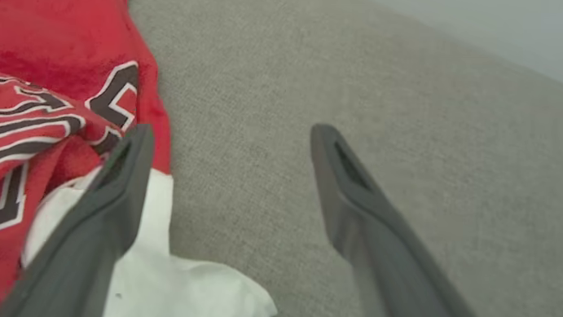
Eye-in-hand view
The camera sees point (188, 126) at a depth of 0.244m.
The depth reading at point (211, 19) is 0.312m.
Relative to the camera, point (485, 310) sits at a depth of 0.229m.
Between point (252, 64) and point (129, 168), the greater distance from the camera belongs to point (252, 64).
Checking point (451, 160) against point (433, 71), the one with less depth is point (451, 160).
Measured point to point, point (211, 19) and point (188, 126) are 0.117m apart.
